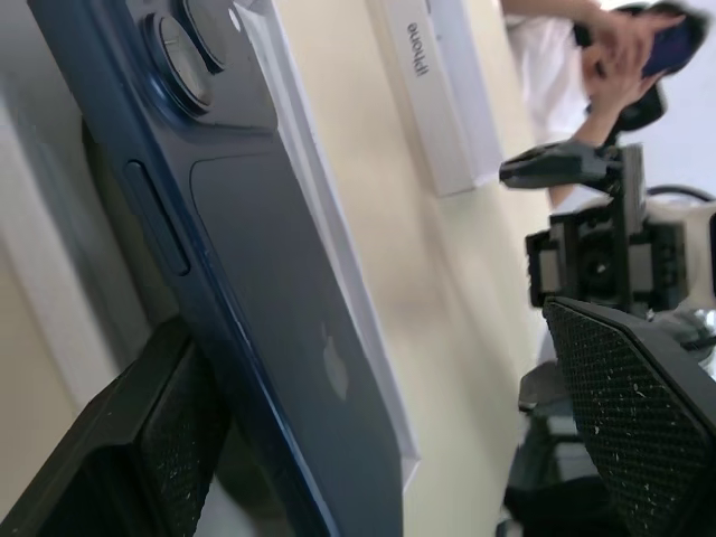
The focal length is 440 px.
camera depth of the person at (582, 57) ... 36.9 in
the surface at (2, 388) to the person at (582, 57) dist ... 44.2 in
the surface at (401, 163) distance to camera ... 10.0 in
